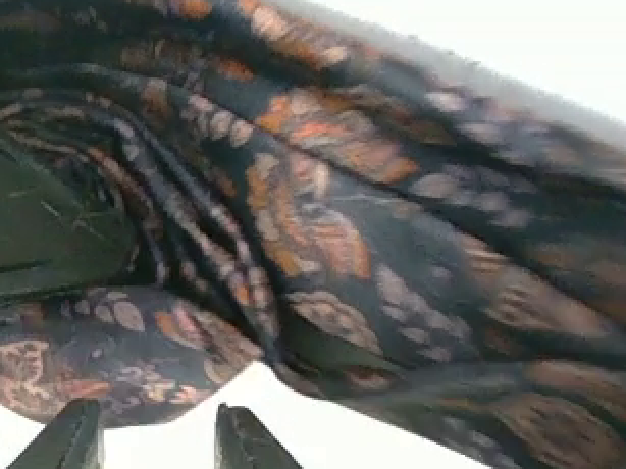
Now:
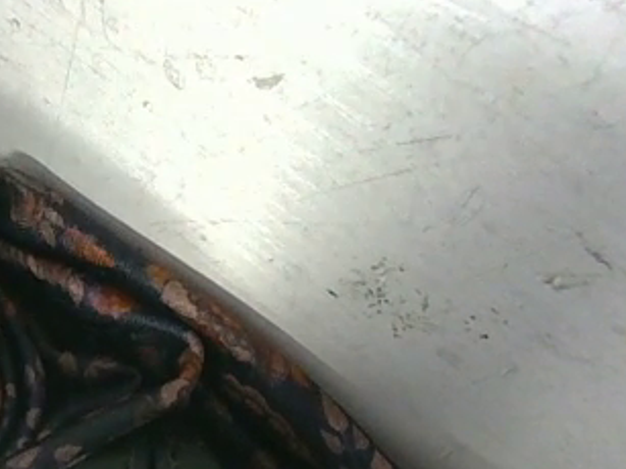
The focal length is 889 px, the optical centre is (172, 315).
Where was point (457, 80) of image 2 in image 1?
out of view
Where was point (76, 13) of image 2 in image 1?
out of view
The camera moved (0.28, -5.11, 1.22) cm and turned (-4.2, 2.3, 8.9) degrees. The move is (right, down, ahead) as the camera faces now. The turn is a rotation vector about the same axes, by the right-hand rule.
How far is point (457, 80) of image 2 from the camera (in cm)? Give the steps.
Same point in image 1: out of view, so can't triangulate
Depth: about 8.3 cm
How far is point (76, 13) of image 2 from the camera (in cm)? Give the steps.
Same point in image 1: out of view, so can't triangulate
Depth: about 10.4 cm
